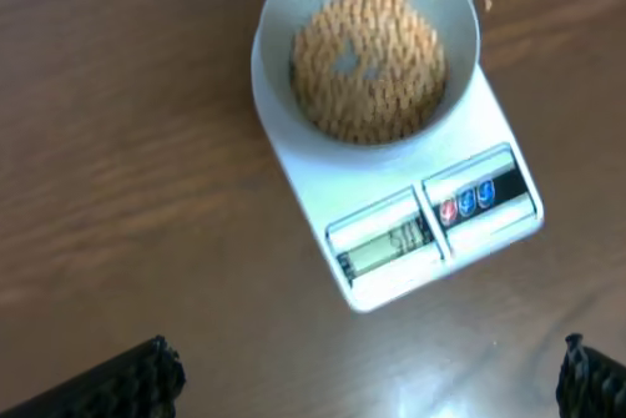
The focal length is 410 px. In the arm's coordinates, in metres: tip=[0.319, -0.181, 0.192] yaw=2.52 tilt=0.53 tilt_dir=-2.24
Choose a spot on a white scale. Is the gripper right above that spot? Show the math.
White scale: pixel (418, 206)
Spot straight below the gripper: (365, 293)
Offset right in the image ≈ 0.036 m
Offset up in the image ≈ 0.060 m
Image right, in the arm's axes = (cos(yaw), sin(yaw)) = (cos(2.52), sin(2.52)) = (-0.813, 0.582)
Image up, in the arm's axes = (-sin(yaw), cos(yaw)) = (-0.582, -0.813)
Move = offset right × image right + offset up × image up = 0.036 × (-0.813, 0.582) + 0.060 × (-0.582, -0.813) = (-0.064, -0.028) m
New position = tip + move = (0.319, -0.181) + (-0.064, -0.028) = (0.255, -0.209) m
Length of the move = √((-0.064)² + (-0.028)²) = 0.070 m
Lined up (within 0.02 m)? 0.070 ≥ 0.02, so no
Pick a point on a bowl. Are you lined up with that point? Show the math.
Bowl: pixel (274, 35)
Spot straight below the gripper: (365, 293)
Offset right in the image ≈ -0.052 m
Offset up in the image ≈ 0.148 m
Image right, in the arm's axes = (cos(yaw), sin(yaw)) = (cos(2.52), sin(2.52)) = (-0.813, 0.582)
Image up, in the arm's axes = (-sin(yaw), cos(yaw)) = (-0.582, -0.813)
Move = offset right × image right + offset up × image up = -0.052 × (-0.813, 0.582) + 0.148 × (-0.582, -0.813) = (-0.044, -0.151) m
New position = tip + move = (0.319, -0.181) + (-0.044, -0.151) = (0.275, -0.332) m
Length of the move = √((-0.044)² + (-0.151)²) = 0.157 m
Lined up (within 0.02 m)? 0.157 ≥ 0.02, so no
